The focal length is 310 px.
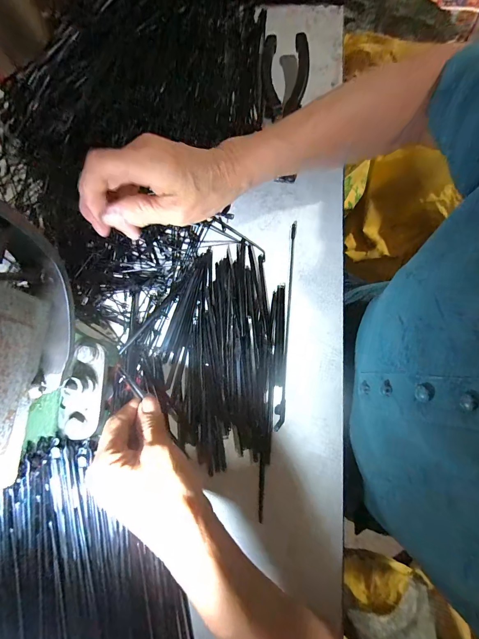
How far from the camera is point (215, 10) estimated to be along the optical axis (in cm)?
38.4

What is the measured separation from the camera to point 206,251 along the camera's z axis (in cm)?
33.0

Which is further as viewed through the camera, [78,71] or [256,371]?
[78,71]

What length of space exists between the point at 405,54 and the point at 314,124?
0.268 metres

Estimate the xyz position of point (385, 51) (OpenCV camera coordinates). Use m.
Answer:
(0.190, -0.348, 0.408)

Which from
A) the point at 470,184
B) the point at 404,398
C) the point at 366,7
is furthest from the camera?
the point at 366,7

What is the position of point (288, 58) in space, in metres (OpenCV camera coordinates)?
(0.059, -0.316, 0.380)

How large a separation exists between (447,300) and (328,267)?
12.6 cm

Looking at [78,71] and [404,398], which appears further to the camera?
[78,71]

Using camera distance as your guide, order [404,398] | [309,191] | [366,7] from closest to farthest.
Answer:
[404,398]
[309,191]
[366,7]

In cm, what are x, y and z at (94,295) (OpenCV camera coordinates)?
(-14.8, -2.5, 32.0)

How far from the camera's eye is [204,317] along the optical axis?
312mm

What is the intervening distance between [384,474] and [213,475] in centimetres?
14.1

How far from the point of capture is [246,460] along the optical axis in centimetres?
28.5

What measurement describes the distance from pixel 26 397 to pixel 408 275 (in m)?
0.264

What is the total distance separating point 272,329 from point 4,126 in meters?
0.370

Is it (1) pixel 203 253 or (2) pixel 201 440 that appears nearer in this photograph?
(2) pixel 201 440

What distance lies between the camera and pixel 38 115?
346 mm

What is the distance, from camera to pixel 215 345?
308 mm

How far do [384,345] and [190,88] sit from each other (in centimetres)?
36.4

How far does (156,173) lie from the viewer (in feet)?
0.681

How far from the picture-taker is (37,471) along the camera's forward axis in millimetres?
250

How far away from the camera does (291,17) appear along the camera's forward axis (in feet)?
1.273
